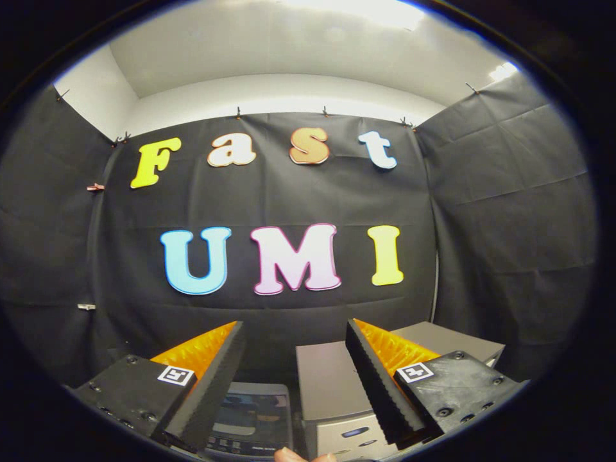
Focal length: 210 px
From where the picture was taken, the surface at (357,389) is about 23.2 centimeters away.
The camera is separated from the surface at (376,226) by 88.6 centimeters.
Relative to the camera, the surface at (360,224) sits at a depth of 88.4 centimeters.
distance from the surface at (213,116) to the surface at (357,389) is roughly 148.7 centimeters
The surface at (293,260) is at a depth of 81.3 centimeters.
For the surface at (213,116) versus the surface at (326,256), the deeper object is the surface at (213,116).
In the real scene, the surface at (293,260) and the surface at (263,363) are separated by 51.6 centimeters, point to point.
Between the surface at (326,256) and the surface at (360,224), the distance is 22.1 centimeters.
